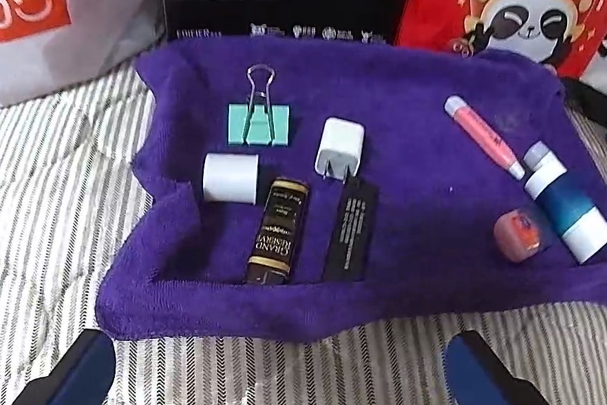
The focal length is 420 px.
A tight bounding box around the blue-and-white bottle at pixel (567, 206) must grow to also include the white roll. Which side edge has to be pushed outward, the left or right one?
left
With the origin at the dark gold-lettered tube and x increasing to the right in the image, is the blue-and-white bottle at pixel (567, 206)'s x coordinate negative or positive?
positive
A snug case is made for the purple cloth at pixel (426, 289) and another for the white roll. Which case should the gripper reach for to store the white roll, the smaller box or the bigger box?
the smaller box
